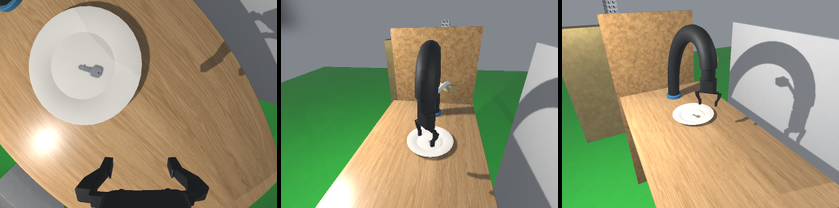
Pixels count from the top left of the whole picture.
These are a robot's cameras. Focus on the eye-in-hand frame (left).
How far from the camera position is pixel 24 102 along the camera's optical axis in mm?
284

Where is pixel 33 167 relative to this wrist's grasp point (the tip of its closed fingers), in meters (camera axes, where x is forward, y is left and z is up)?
(0.151, 0.263, -0.095)

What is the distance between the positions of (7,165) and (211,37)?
84.11 inches

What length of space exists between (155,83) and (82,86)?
0.13 m

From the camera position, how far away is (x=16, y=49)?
25.7cm

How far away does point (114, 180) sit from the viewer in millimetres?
333

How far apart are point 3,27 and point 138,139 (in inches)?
15.27

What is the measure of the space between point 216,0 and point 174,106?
54.0cm

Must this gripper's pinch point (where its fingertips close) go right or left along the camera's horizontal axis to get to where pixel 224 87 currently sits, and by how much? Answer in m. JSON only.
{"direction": "right", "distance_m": 0.167}

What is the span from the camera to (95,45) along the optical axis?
0.859ft

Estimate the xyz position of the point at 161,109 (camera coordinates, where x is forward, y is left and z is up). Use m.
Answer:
(0.297, -0.043, -0.010)

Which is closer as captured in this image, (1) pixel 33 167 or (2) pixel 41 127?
(2) pixel 41 127

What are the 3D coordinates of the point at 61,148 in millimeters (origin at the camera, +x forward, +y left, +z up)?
(310, 163, -94)

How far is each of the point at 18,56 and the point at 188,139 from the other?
39.0cm

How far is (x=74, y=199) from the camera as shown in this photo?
34.7cm

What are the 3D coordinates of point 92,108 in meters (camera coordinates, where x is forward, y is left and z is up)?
(0.282, 0.083, -0.009)

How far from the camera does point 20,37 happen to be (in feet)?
0.83

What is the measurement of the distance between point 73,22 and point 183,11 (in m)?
0.20

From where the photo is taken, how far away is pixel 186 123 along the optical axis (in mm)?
305

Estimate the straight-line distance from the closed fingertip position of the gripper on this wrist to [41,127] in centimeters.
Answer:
24.2

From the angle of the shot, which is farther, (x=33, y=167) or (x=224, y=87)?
(x=33, y=167)

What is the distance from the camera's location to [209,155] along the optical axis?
12.84 inches

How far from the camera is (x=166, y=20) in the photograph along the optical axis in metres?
0.26
